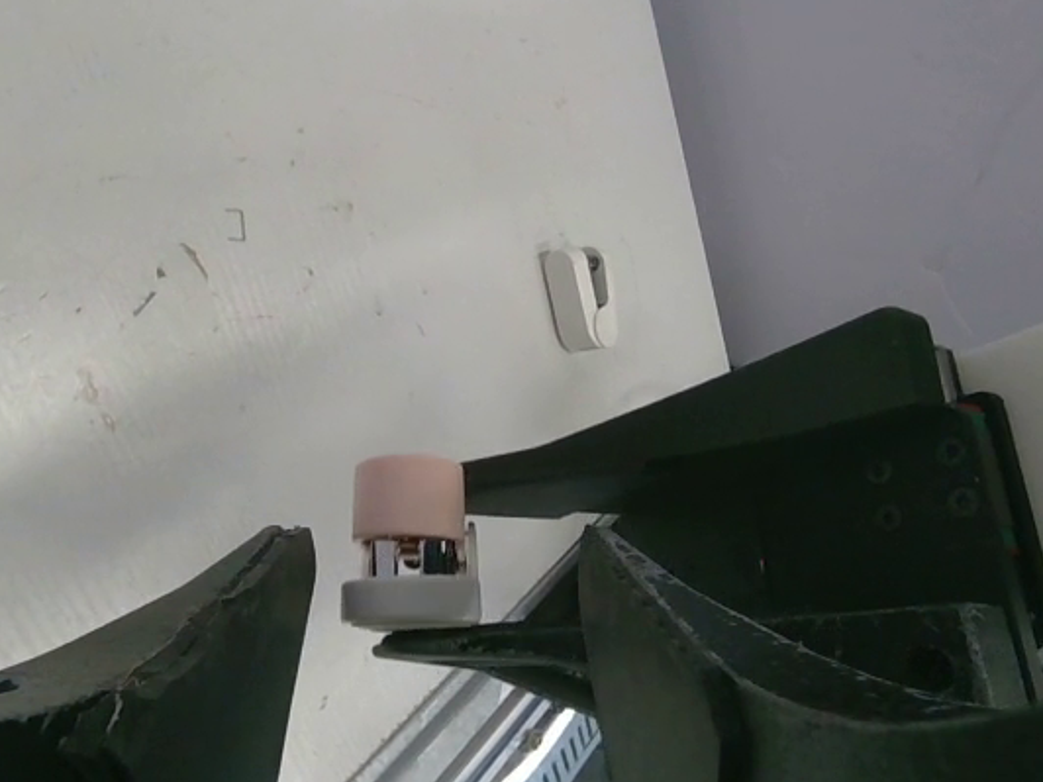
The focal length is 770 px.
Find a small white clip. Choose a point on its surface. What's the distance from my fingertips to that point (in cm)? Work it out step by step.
Where the fingertips would meet: pixel (440, 540), depth ~ 14.9 cm
Small white clip: pixel (581, 293), depth ~ 46.7 cm
Ahead = object depth - fingertip depth = 46.7 - 14.9 = 31.8 cm
Right of the fingertips ~ 8.6 cm
Down from the fingertips ~ -11.1 cm
Distance = sqrt(ahead**2 + right**2 + down**2) = sqrt(31.8**2 + 8.6**2 + (-11.1)**2) = 34.8 cm
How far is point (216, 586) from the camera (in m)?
0.108
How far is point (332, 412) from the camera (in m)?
0.347
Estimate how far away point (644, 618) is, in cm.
9.7
